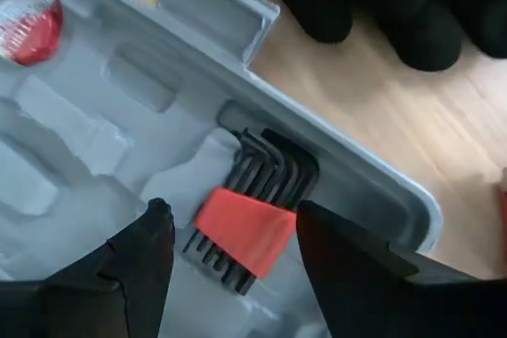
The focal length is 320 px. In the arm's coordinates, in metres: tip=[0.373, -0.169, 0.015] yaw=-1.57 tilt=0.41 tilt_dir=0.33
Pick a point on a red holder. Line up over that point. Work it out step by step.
Red holder: pixel (245, 229)
Spot straight below the gripper: (240, 213)
Gap right in the picture ≈ 0.001 m
Gap up in the picture ≈ -0.006 m
Picture right, in the arm's axes = (cos(yaw), sin(yaw)) = (cos(-1.57), sin(-1.57)) = (0.001, -1.000)
Picture up, in the arm's axes = (-sin(yaw), cos(yaw)) = (1.000, 0.001)
Move = gap right · picture right + gap up · picture up = 0.001 · (0.001, -1.000) + (-0.006) · (1.000, 0.001) = (-0.006, -0.001) m
Goal = tip + move = (0.373, -0.169) + (-0.006, -0.001) = (0.367, -0.170) m
Length of the move = √((-0.006)² + (-0.001)²) = 0.006 m
Lined up already (within 0.02 m)? 0.006 < 0.02, so yes
